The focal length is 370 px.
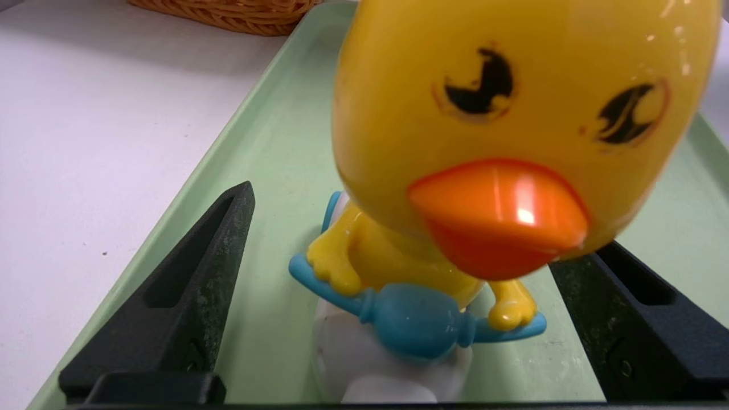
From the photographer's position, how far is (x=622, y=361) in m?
0.08

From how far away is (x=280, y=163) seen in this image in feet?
0.56

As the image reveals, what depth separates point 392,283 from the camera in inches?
2.97

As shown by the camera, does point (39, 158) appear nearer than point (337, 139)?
No

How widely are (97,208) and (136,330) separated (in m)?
0.10

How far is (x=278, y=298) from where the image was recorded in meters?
0.13

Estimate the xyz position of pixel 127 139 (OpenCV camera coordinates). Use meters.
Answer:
(-0.109, -0.031, 0.168)

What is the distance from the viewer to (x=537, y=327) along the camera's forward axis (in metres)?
0.08

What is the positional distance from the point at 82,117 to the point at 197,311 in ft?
0.50

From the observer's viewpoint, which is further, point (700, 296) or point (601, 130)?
point (700, 296)

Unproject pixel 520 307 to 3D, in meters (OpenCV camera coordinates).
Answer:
(0.032, 0.020, 0.074)

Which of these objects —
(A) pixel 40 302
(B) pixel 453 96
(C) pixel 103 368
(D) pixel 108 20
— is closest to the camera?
(B) pixel 453 96

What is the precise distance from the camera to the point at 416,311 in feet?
0.24

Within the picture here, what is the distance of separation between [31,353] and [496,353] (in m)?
0.14

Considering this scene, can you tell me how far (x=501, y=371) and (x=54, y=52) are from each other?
0.895ft

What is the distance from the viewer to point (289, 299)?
129mm

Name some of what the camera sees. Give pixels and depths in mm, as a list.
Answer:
- duck (512, 143): 39 mm

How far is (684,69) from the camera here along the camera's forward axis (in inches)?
1.48
